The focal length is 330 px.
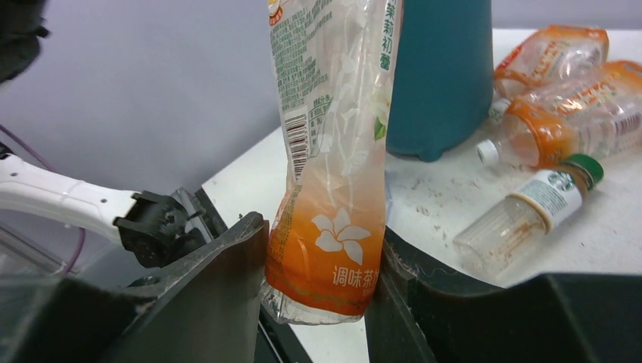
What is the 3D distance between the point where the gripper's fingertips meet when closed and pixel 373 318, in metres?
0.054

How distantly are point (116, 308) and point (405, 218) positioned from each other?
0.428m

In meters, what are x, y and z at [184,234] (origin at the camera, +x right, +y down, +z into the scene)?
(-0.201, 0.080, 0.491)

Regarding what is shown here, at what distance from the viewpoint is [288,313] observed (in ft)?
0.305

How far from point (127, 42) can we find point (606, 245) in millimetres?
781

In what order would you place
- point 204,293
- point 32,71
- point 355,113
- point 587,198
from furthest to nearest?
point 32,71 → point 587,198 → point 355,113 → point 204,293

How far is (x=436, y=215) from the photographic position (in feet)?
1.399

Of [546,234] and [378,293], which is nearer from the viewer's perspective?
[378,293]

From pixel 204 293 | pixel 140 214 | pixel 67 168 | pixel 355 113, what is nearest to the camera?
pixel 204 293

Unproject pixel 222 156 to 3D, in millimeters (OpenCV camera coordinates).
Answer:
(-233, -59, 802)

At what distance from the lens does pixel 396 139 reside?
489 millimetres

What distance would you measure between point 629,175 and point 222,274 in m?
0.460

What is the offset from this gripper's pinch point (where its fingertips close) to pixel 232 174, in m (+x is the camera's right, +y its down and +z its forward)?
(-0.190, -0.033, 0.585)

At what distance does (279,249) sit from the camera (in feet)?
0.320

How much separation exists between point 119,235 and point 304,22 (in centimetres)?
44.2

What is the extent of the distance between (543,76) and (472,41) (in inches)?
6.44

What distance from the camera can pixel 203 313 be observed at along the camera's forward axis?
2.50 inches

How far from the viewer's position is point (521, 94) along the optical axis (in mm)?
459

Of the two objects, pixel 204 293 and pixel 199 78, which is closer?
pixel 204 293

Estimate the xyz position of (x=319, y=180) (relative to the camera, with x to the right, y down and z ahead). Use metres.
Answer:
(0.000, 0.000, 0.094)

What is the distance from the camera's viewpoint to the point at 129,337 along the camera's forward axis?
0.045 meters

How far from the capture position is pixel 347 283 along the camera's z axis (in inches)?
3.51

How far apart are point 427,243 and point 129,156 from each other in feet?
2.038

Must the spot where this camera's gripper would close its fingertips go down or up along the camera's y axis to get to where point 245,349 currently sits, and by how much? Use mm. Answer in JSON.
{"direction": "down", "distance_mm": 35}

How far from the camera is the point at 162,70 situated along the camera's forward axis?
2.180 ft

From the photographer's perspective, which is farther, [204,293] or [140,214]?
[140,214]

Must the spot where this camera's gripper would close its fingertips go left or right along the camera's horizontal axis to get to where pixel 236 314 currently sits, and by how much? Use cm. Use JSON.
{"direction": "left", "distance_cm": 2.0}
